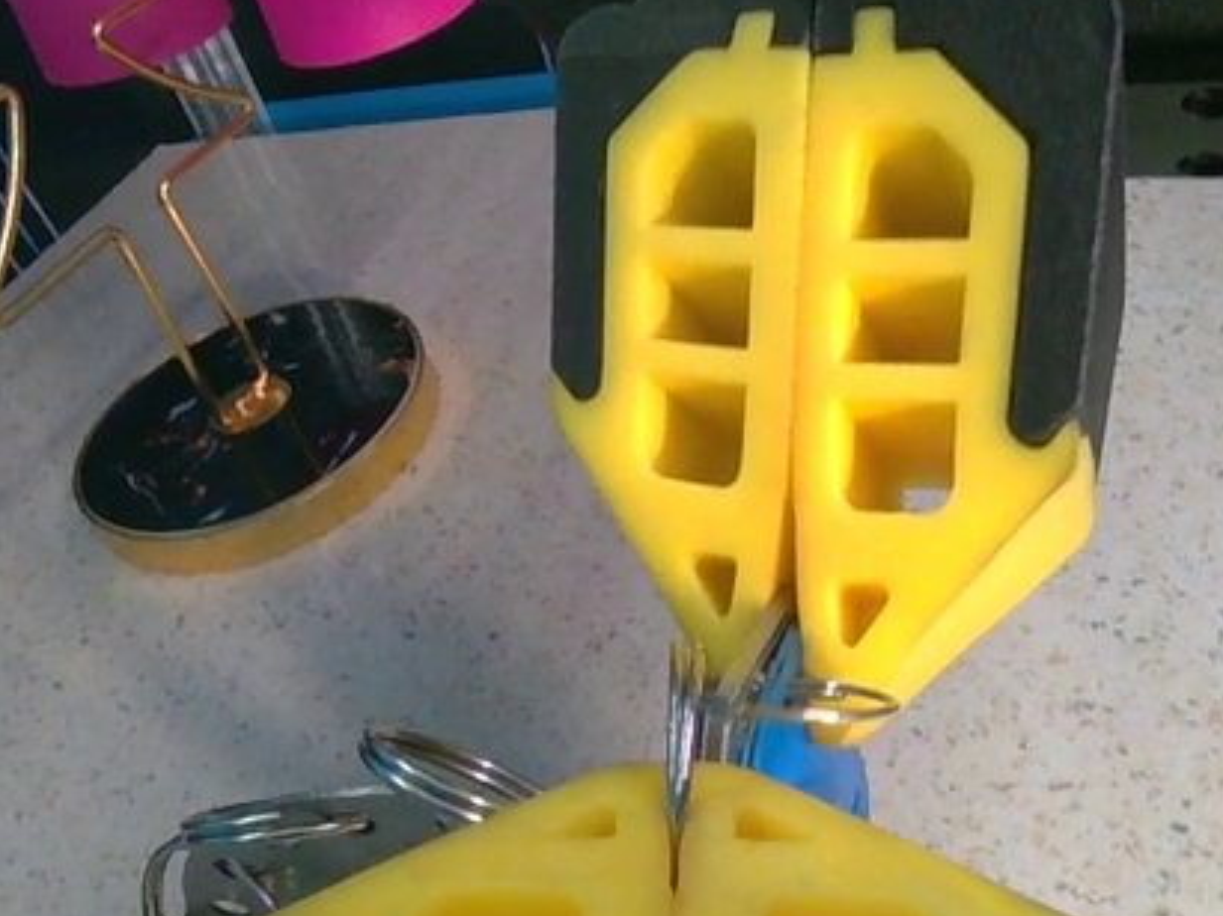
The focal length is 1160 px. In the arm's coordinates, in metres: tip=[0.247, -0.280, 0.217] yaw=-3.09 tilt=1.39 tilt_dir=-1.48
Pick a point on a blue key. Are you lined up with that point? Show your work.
Blue key: at (810, 750)
Going straight down, the gripper lands: below the image
Error right in the image ~ 0.010 m
Error up in the image ~ 0.016 m
Image right, in the arm's axes = (cos(yaw), sin(yaw)) = (cos(-3.09), sin(-3.09)) = (-0.999, -0.052)
Image up, in the arm's axes = (-sin(yaw), cos(yaw)) = (0.052, -0.999)
Move = error right * image right + error up * image up = 0.010 * (-0.999, -0.052) + 0.016 * (0.052, -0.999) = (-0.009, -0.017) m
Target = tip + move = (0.247, -0.280) + (-0.009, -0.017) = (0.238, -0.297) m
Length of the move = sqrt((-0.009)**2 + (-0.017)**2) = 0.019 m
Lined up (within 0.02 m)? 0.019 < 0.02, so yes
